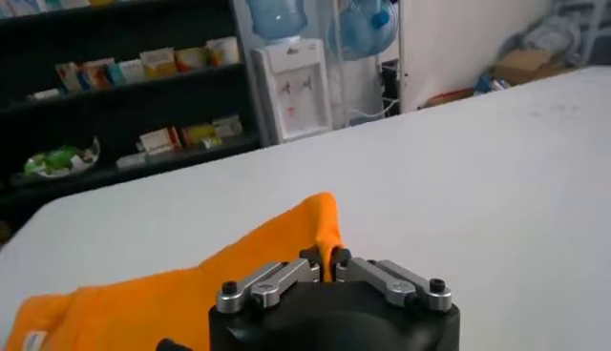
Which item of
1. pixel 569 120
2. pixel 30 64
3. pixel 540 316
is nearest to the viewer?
pixel 540 316

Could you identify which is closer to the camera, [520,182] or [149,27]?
[520,182]

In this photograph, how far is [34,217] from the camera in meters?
0.50

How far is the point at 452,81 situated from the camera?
2181mm

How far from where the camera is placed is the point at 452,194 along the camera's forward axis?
38.3cm

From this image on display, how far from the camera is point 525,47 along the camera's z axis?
6.953 ft

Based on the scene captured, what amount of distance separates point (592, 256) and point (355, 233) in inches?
8.32

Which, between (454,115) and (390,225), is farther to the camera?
(454,115)

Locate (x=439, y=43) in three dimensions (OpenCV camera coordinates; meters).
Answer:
(0.854, -0.877, 2.024)

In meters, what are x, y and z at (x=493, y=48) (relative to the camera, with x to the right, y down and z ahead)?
(1.284, -0.904, 2.158)

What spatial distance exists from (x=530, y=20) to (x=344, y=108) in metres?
1.55

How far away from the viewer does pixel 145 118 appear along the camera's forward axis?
168.4 centimetres

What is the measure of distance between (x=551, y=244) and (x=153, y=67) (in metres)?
1.68

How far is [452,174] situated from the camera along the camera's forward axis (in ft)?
1.39

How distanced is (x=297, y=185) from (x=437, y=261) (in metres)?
0.23

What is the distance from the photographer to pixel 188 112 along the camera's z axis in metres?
1.73

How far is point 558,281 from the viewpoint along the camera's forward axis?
256mm

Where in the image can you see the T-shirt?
[192, 276]
